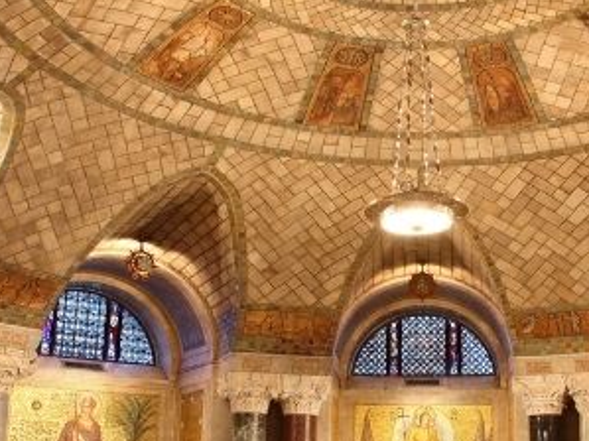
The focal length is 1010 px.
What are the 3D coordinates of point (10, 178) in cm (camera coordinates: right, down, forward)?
(-318, -47, 1219)

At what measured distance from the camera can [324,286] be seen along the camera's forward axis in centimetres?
1498

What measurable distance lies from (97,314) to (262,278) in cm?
344

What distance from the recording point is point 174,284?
1614 centimetres

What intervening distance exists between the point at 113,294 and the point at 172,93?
5.66 m

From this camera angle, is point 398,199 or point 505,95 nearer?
point 398,199

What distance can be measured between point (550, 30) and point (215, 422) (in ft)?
25.7

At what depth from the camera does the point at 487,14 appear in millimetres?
11081

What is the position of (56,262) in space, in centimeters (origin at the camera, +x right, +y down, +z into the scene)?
(-291, 54, 1318)

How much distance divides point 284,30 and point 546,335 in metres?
6.25

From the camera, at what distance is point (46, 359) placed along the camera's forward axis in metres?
16.0

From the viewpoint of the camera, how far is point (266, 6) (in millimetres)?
11086

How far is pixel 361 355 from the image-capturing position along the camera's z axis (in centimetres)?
1773

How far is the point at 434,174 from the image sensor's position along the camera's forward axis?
13.6 m

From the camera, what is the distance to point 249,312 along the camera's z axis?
49.2ft

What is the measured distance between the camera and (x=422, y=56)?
11.8m

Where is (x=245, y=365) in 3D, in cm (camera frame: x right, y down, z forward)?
(-68, 214, 1508)

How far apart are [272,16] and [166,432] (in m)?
7.85

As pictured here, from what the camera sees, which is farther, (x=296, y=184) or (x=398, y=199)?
(x=296, y=184)

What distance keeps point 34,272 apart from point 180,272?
10.1 feet
